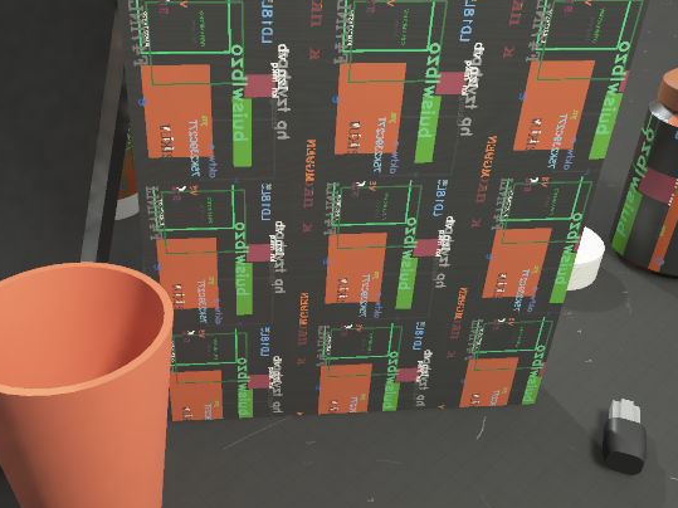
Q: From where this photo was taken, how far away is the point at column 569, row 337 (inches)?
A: 15.8 inches.
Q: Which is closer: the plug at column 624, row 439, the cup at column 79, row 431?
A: The cup.
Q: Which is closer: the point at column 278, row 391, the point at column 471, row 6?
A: The point at column 471, row 6.
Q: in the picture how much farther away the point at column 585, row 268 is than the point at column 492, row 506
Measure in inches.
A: 5.4 inches.
